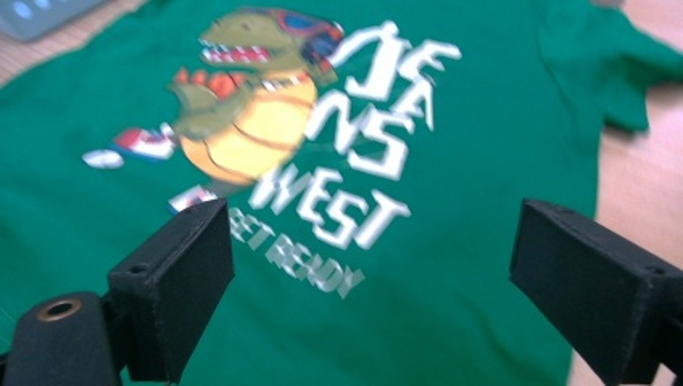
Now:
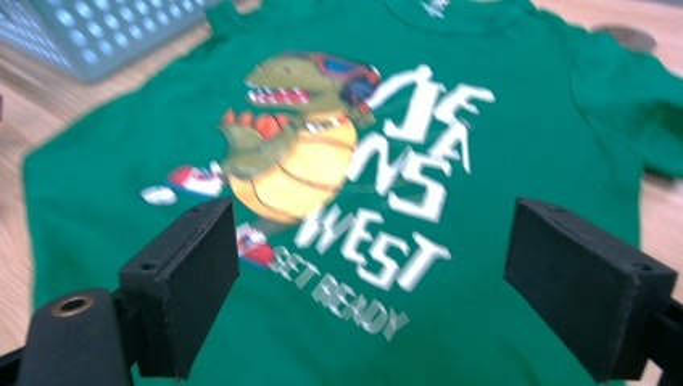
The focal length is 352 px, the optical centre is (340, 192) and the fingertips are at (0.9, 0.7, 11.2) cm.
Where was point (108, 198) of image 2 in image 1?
[47, 163]
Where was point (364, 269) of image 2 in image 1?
[321, 228]
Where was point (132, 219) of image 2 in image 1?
[73, 184]
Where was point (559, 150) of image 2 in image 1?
[523, 105]
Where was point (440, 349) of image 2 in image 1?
[395, 305]
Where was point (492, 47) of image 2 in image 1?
[460, 2]
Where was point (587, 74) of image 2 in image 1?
[555, 30]
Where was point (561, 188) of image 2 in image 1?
[523, 144]
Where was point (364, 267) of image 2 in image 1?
[321, 227]
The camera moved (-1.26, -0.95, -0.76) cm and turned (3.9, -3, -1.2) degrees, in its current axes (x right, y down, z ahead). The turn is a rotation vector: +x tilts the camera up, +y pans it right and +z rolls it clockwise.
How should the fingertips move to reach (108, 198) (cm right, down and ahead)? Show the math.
In image 1: (47, 163)
Lens distortion: small
Without the rotation = (47, 163) rotated by (-3.9, 3, 1.2) degrees = (78, 182)
Shift in x = 78 - 108 = -30 px
Pixels from centre = 78 - 340 = -262 px
Depth = (focal length * move right - pixels from centre * move ahead) / shift = (352 * (-1.26) - (-262) * (-0.76)) / (-30) = (-443.52 - 199.12) / (-30) = -642.64 / (-30) = 21.4 cm
Right of the camera ~ -14.3 cm
Down from the camera ~ 0.4 cm
Offset = (right, down, depth) - fingertips = (-14.3, 0.4, 21.4) - (0.9, 0.7, 11.2) = (-15.2, -0.3, 10.2) cm
Is that point where the fingertips would close? no
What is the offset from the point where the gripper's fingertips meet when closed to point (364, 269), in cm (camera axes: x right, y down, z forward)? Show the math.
In image 1: (321, 228)
Lens distortion: small
Without the rotation = (321, 228) rotated by (-3.9, 3, 1.2) degrees = (338, 252)
Shift in x = 338 - 364 = -26 px
Pixels from centre = 338 - 340 = -2 px
Depth = (focal length * move right - pixels from centre * move ahead) / shift = (352 * (-1.26) - (-2) * (-0.76)) / (-26) = (-443.52 - 1.52) / (-26) = -445.04 / (-26) = 17.1 cm
Right of the camera = (x - centre x) * depth / focal length = (364 - 340) * 17.1 / 352 = 1.2 cm
Down from the camera = (y - centre y) * depth / focal length = (269 - 192) * 17.1 / 352 = 3.7 cm
Offset = (right, down, depth) - fingertips = (1.2, 3.7, 17.1) - (0.9, 0.7, 11.2) = (0.3, 3.0, 5.9) cm
Is that point where the fingertips would close? no
